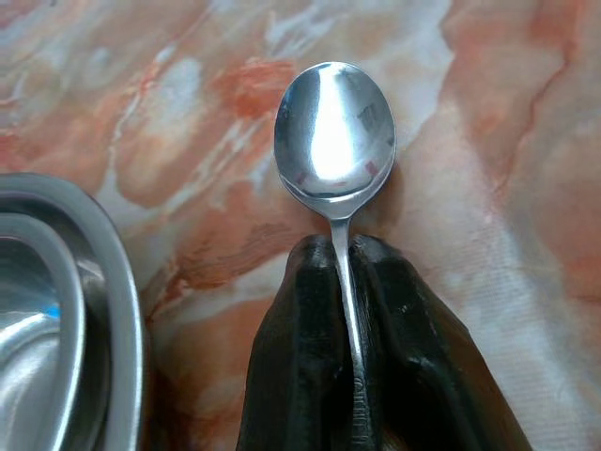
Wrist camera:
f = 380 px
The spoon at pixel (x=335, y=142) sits 4.3 inches from the camera.
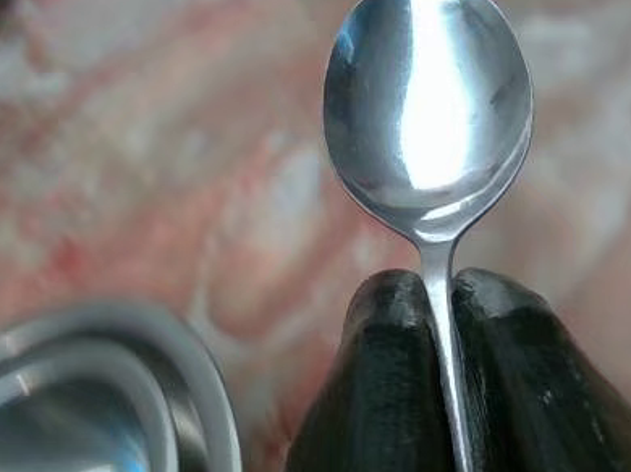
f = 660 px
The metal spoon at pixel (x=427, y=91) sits 4.5 inches from the camera.
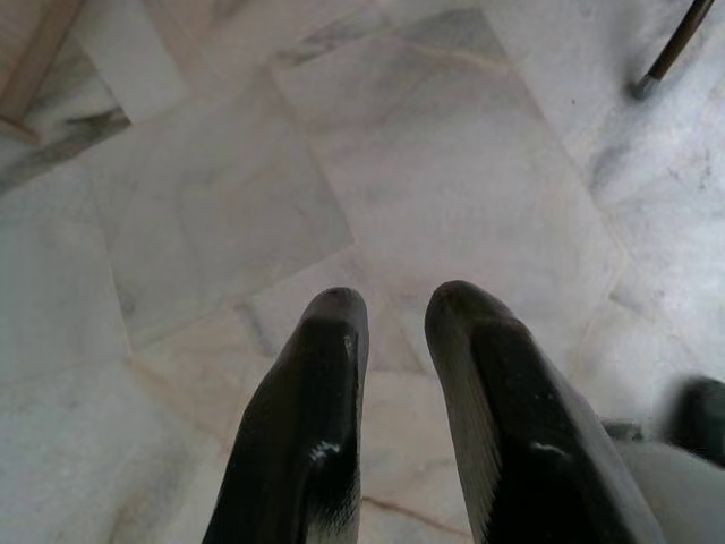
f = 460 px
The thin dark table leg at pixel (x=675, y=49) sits 23.6 inches from the camera.
